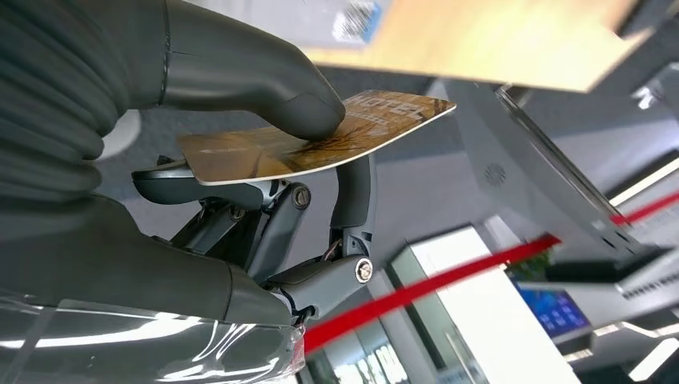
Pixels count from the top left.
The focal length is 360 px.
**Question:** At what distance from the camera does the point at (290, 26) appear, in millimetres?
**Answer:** From the look of it, the point at (290, 26) is 199 millimetres from the camera.

